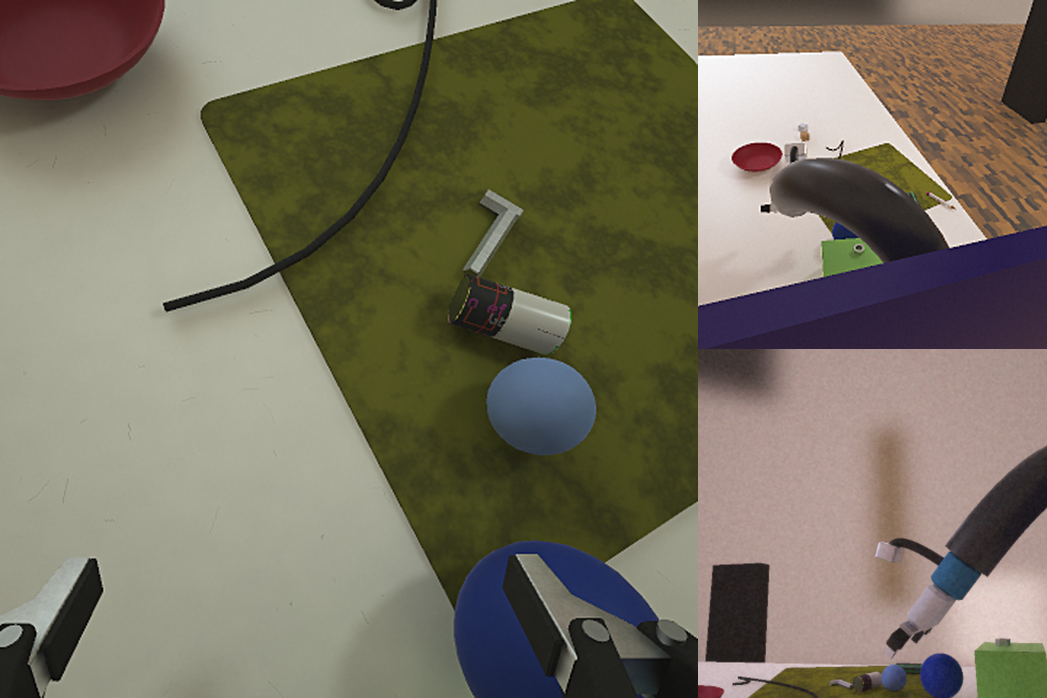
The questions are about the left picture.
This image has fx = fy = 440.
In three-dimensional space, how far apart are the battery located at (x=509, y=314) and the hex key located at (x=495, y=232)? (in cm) 6.0 centimeters
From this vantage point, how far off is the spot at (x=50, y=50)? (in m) 0.253 meters
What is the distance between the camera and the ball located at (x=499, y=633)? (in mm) 144 millimeters
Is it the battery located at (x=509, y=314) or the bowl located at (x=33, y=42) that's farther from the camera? the bowl
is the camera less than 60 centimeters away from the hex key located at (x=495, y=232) yes
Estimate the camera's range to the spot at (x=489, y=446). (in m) 0.218 meters
